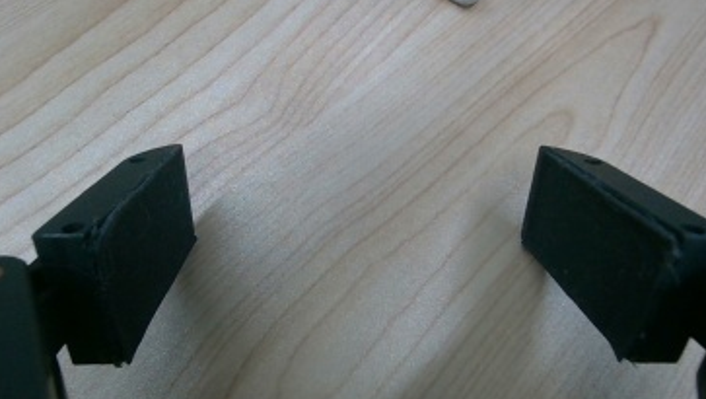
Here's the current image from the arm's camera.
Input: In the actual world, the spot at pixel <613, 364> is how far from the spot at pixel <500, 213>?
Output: approximately 4.1 cm
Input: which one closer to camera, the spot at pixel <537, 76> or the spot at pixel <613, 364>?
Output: the spot at pixel <613, 364>
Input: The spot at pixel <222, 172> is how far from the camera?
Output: approximately 10.8 cm
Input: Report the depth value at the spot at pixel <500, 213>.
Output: approximately 10.8 cm
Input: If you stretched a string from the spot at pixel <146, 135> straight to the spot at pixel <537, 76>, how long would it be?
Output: approximately 11.2 cm
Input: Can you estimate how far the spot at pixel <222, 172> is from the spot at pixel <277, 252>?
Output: approximately 2.6 cm
